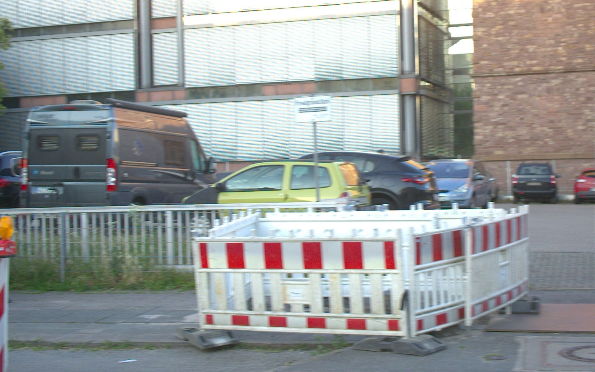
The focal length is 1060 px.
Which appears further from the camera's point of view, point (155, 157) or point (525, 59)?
point (525, 59)

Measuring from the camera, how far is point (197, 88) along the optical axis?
5459 centimetres

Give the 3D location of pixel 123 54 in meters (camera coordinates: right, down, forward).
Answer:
(-9.02, -6.69, 55.77)

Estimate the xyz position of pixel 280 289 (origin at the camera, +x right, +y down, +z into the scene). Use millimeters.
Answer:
(-179, 1241, 12388)

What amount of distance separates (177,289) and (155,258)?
62cm

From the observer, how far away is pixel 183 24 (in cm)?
5568

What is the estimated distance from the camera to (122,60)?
55915mm

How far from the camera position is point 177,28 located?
55.8m

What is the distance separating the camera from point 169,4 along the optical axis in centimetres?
5581

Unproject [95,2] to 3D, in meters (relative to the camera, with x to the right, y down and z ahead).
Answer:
(-10.60, -9.47, 56.36)

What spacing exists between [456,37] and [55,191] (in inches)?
1509

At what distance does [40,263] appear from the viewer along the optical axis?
15351mm

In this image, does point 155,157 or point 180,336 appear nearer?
point 180,336

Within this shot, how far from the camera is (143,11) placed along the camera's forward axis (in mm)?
55679

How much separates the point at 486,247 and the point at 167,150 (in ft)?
38.9

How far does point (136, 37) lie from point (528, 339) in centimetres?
4754

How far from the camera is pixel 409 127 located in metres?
51.1

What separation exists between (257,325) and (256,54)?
4402 centimetres

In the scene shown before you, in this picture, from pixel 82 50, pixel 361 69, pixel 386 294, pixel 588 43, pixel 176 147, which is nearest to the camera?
pixel 386 294

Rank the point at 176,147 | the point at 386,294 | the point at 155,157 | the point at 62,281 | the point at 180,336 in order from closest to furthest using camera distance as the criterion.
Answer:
the point at 180,336 → the point at 386,294 → the point at 62,281 → the point at 155,157 → the point at 176,147

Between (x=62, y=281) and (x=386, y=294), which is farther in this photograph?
(x=62, y=281)

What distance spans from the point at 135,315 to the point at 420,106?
39770mm

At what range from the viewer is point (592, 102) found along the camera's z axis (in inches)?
1910
